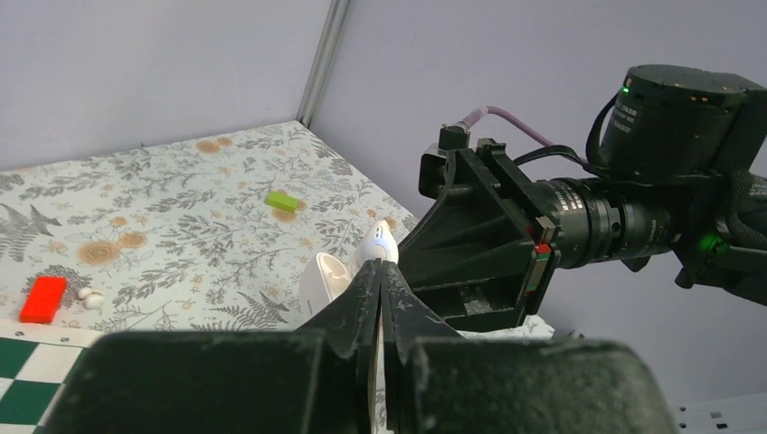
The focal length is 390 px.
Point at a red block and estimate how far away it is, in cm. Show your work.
Pixel: (41, 306)
Opposite edges: (33, 322), (54, 277)
Apparent span = √((54 - 33)² + (322 - 277)²) = 50 px
Physical span ≈ 4.9 cm
Distance from the camera = focal length · physical span / apparent span = 390 · 4.9 / 50 = 38.2 cm
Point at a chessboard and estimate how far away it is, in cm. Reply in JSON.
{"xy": [43, 350], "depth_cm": 37.3}
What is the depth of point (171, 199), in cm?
58.0
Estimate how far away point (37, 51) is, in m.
0.454
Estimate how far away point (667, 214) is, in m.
0.238
